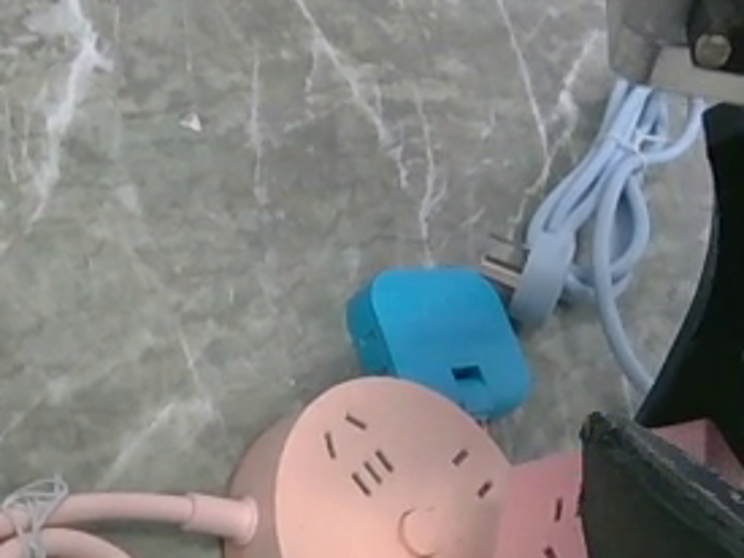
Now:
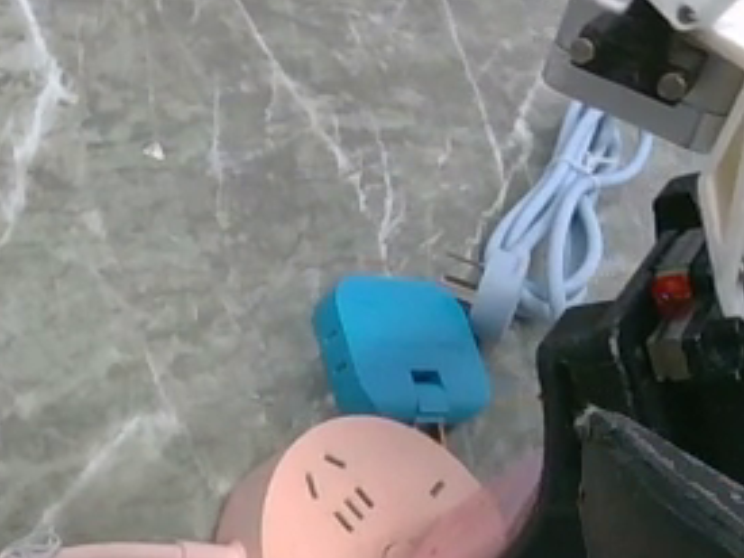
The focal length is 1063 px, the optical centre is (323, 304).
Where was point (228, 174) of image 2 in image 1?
[267, 147]
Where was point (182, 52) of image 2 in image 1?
[221, 17]
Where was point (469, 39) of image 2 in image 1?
[514, 5]
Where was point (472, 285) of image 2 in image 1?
[514, 268]
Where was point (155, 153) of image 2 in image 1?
[192, 124]
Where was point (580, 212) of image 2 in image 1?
[627, 192]
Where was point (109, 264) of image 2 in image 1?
[144, 242]
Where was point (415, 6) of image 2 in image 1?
out of view
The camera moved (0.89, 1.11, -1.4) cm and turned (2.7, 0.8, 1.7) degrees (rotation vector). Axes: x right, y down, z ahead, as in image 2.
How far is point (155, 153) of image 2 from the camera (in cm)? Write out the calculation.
Same point in image 1: (192, 124)
Lens distortion: small
With the camera's turn undone = (192, 124) rotated by (-2.7, -0.8, -1.7) degrees = (173, 179)
Shift in y = 179 - 153 = 26 px
Pixels from centre = 179 - 304 = -125 px
Depth = (focal length × move down - pixels from centre × move ahead) / shift = (1063 × 1.11 - (-125) × (-1.4)) / 26 = (1179.93 - 175) / 26 = 1004.93 / 26 = 38.7 cm
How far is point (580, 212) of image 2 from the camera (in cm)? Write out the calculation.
Same point in image 1: (627, 192)
Lens distortion: small
With the camera's turn undone = (627, 192) rotated by (-2.7, -0.8, -1.7) degrees = (607, 234)
Shift in x = 607 - 580 = 27 px
Pixels from centre = 607 - 323 = 284 px
Depth = (focal length × move right - pixels from centre × move ahead) / shift = (1063 × 0.89 - 284 × (-1.4)) / 27 = (946.07 - (-397.6)) / 27 = 1343.67 / 27 = 49.8 cm
